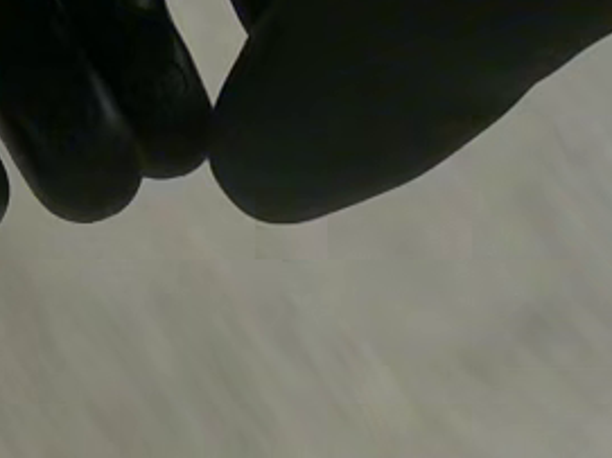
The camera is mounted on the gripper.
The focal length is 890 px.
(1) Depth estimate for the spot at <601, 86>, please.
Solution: 823 mm
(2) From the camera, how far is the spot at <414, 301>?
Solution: 673 mm
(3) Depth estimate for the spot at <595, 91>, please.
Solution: 817 mm
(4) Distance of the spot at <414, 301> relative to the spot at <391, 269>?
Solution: 29 mm
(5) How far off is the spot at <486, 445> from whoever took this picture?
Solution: 667 mm
